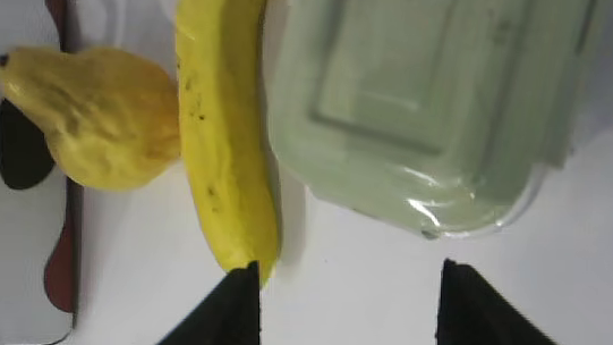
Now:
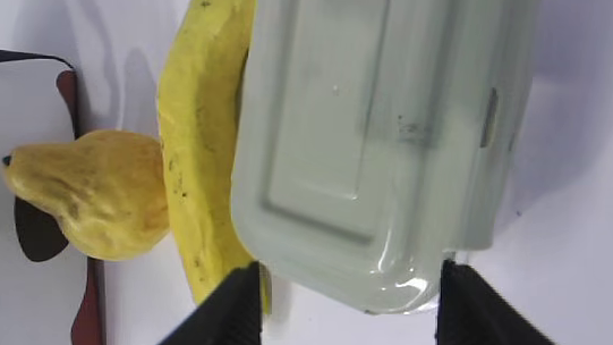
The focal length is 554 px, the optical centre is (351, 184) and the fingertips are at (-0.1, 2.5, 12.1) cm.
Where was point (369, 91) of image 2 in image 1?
out of view
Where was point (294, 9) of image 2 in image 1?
out of view
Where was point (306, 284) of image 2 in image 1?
[345, 203]
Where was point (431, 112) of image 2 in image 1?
[526, 11]
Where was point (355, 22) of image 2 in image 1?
out of view
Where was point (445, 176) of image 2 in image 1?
[536, 82]
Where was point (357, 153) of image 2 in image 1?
[432, 57]
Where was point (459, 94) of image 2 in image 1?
out of view
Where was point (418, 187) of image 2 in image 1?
[504, 93]
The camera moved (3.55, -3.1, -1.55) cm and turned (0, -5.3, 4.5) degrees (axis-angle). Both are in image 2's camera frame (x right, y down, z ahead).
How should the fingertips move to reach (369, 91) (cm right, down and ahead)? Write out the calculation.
Match in image 1: out of view, so can't triangulate
Estimated depth ≈ 18.0 cm
Right of the camera = (x - centre x) · depth / focal length = (369 - 351) · 18.0 / 554 = 0.6 cm
Down from the camera = (y - centre y) · depth / focal length = (91 - 184) · 18.0 / 554 = -3.0 cm
Offset = (right, down, depth) - fingertips = (0.6, -3.0, 18.0) - (-0.1, 2.5, 12.1) = (0.7, -5.5, 5.9) cm
Between the fingers? no
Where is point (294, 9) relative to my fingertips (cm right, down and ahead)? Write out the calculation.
Match in image 1: out of view, so can't triangulate
Estimated depth ≈ 20.0 cm
Right of the camera = (x - centre x) · depth / focal length = (294 - 351) · 20.0 / 554 = -2.1 cm
Down from the camera = (y - centre y) · depth / focal length = (9 - 184) · 20.0 / 554 = -6.3 cm
Offset = (right, down, depth) - fingertips = (-2.1, -6.3, 20.0) - (-0.1, 2.5, 12.1) = (-2.0, -8.8, 7.9) cm
Between the fingers? no
